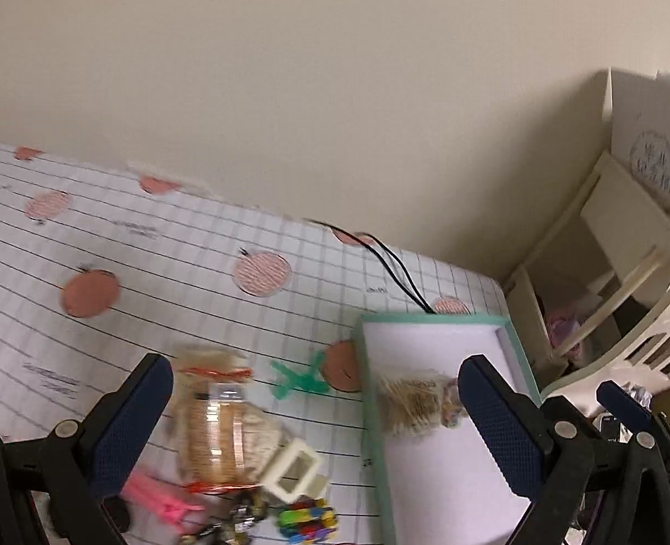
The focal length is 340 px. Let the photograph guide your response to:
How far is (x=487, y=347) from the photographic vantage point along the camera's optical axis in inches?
15.87

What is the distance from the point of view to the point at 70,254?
0.30m

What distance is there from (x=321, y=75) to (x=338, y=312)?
30.5cm

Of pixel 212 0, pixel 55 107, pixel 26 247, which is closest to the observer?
pixel 26 247

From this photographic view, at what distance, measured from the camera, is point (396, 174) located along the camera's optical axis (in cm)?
49.2

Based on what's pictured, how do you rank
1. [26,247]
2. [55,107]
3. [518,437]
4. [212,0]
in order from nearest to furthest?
[518,437] < [26,247] < [212,0] < [55,107]

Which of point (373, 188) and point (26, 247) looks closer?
point (26, 247)

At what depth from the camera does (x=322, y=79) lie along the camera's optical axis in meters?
0.40

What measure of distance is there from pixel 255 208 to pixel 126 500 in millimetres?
376

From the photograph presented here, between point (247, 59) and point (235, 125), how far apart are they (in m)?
0.10

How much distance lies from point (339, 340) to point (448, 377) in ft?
0.42

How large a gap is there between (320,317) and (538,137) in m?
0.41

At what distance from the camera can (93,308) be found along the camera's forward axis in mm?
274

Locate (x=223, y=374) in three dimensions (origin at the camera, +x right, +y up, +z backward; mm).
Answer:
(-84, -79, -241)

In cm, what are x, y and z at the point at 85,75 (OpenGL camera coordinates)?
(-41.4, 32.9, -37.8)

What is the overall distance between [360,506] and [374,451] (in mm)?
56

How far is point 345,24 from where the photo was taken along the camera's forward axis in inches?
13.45

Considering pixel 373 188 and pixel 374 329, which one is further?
pixel 373 188

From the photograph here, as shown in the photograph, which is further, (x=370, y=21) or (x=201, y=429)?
(x=370, y=21)

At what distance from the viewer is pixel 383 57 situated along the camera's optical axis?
368mm

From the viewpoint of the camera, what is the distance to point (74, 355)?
237 millimetres

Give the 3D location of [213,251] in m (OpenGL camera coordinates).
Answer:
(-0.140, 0.024, -0.373)

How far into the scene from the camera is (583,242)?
1.629ft
